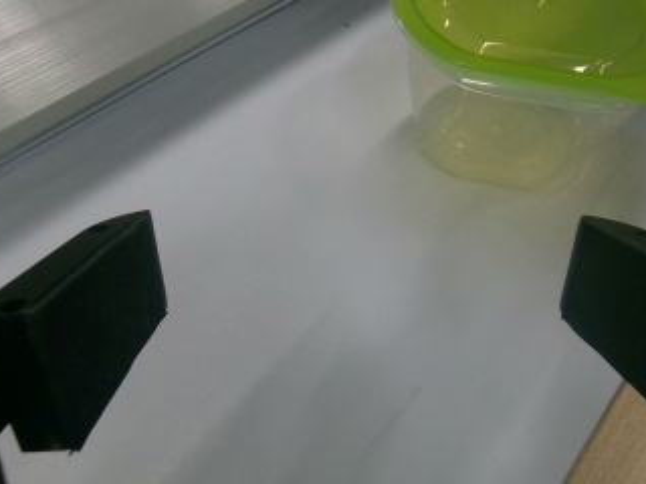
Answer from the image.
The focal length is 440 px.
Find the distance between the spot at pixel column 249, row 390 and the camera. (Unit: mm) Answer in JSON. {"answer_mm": 137}
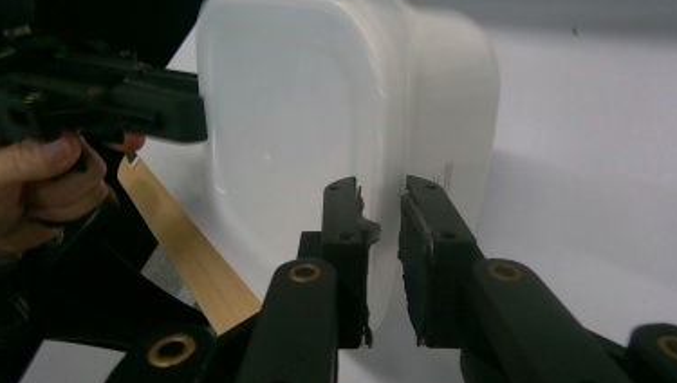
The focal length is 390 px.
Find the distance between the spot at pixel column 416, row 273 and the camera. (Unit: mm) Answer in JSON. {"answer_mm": 83}
